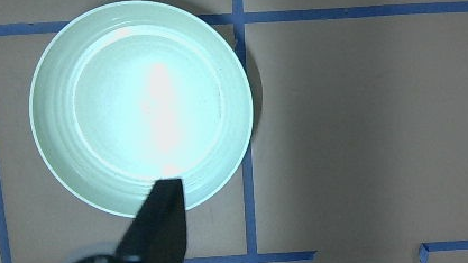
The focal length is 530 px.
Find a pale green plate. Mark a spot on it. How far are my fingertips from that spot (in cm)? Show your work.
Where the fingertips would meet: at (340, 193), depth: about 15.9 cm
Pale green plate: at (140, 93), depth: about 48.2 cm
Forward = object depth - fingertip depth = 48.2 - 15.9 = 32.3 cm
Right of the fingertips: about -16.0 cm
Down from the fingertips: about -1.3 cm
Straight-line distance = sqrt(forward^2 + right^2 + down^2) = sqrt(32.3^2 + (-16.0)^2 + (-1.3)^2) = 36.1 cm
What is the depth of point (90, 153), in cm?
48.5
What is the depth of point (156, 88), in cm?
48.2
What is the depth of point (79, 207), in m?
0.502
